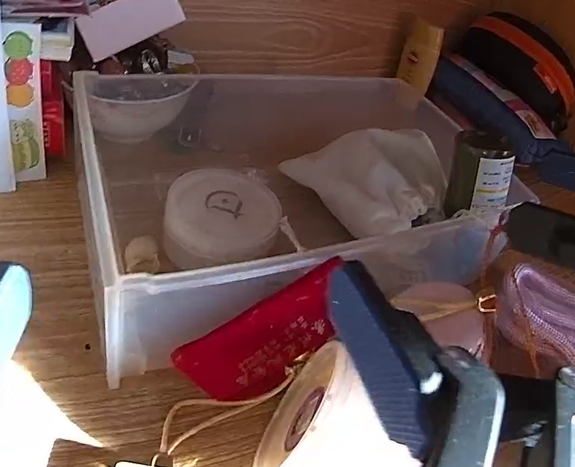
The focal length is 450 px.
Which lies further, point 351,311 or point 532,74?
point 532,74

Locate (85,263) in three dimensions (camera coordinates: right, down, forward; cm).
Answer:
(-11.0, 1.9, 23.2)

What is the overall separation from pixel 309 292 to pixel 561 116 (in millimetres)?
404

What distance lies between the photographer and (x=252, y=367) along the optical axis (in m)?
0.185

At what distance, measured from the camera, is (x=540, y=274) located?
290 mm

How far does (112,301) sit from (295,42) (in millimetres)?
353

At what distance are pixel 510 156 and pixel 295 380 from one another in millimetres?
174

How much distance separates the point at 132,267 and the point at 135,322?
0.074 m

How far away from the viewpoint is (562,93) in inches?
15.80

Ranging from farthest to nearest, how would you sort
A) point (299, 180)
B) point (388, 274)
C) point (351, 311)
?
point (299, 180)
point (388, 274)
point (351, 311)

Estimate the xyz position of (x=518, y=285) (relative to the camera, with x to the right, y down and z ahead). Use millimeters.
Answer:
(156, 41, 272)

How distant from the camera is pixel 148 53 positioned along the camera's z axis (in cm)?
28.6

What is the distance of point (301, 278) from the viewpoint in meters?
0.174

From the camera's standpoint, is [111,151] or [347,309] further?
[111,151]

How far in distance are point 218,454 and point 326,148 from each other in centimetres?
21.1

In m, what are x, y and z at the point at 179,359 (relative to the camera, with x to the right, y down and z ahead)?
(-0.040, 0.051, 0.170)

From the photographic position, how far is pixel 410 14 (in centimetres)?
45.5

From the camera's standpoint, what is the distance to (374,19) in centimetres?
44.0

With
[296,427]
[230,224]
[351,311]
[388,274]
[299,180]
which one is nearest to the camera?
[351,311]

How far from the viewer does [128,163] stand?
293mm

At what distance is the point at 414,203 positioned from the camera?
0.896ft

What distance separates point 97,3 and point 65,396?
253mm
